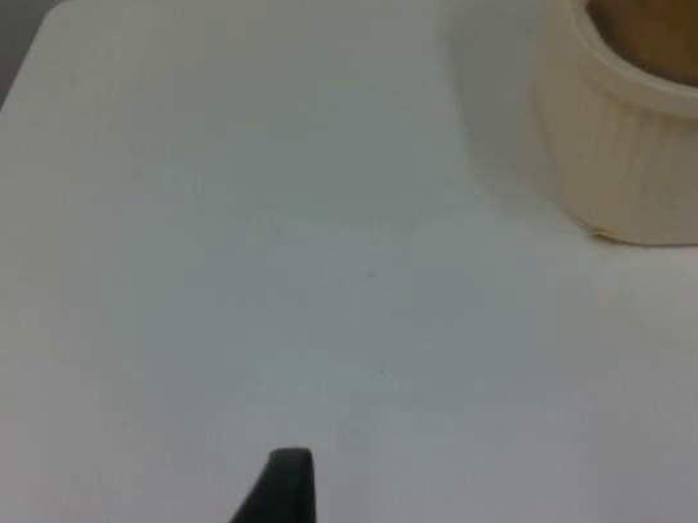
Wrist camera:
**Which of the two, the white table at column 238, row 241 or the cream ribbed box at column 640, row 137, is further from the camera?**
The white table.

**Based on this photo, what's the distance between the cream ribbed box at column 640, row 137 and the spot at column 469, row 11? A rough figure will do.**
317 mm.

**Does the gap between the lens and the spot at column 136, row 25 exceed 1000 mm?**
No.

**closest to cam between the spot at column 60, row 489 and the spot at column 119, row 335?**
The spot at column 60, row 489.

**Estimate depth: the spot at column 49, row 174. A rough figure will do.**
588 mm.

